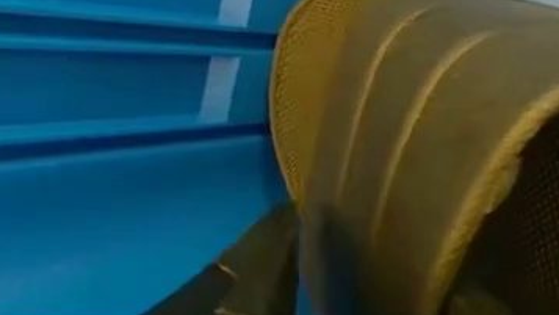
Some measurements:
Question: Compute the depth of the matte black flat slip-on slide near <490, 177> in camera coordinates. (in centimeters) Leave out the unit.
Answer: 7.4

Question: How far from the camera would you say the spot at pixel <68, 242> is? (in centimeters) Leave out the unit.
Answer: 13.0

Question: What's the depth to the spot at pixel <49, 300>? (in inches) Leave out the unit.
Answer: 5.0

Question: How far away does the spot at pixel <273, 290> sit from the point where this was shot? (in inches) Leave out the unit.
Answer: 2.6

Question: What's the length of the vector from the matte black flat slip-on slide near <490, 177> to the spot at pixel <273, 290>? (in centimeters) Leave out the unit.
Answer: 3.6

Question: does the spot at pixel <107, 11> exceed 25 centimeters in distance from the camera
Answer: no

